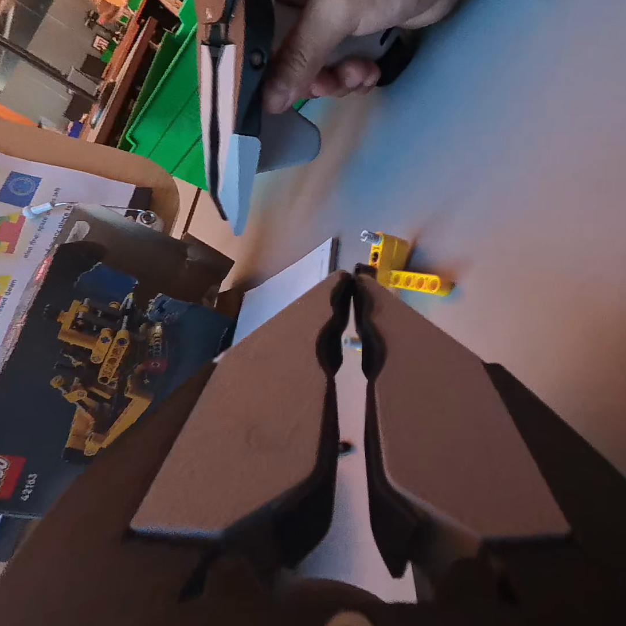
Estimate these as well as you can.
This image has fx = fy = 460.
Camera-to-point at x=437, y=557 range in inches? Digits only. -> 2.6
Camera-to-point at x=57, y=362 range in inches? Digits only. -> 10.6
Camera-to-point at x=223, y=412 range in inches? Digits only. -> 3.3
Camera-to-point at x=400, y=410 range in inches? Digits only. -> 3.3
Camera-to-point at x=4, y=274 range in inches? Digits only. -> 14.4
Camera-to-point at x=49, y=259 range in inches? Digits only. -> 11.0
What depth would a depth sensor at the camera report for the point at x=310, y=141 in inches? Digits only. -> 10.9
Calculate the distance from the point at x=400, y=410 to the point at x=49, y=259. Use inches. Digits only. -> 10.3
